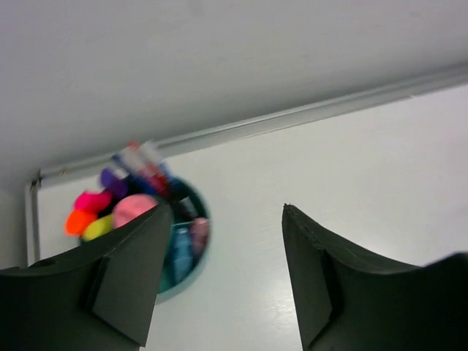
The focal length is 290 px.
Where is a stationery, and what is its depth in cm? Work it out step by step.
Position in the image: (131, 208)
Edge pixels: (112, 218), (150, 196)
Size in the image = √((150 - 112)² + (218 - 196)²) = 44 px
Actual size ≈ 4.1 cm
Distance from the camera = focal length · actual size / size in the image = 290 · 4.1 / 44 = 27.0 cm
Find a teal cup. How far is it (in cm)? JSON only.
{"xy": [182, 284], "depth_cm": 30.9}
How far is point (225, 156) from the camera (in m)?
0.493
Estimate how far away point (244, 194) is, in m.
0.462
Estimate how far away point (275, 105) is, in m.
0.577
